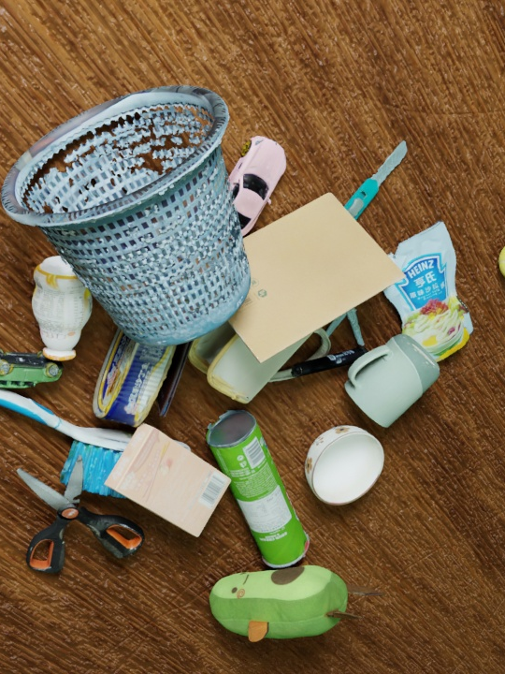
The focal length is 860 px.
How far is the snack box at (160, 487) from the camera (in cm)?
103.3
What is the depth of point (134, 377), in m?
0.96
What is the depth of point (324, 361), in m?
1.11
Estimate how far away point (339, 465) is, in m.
1.16
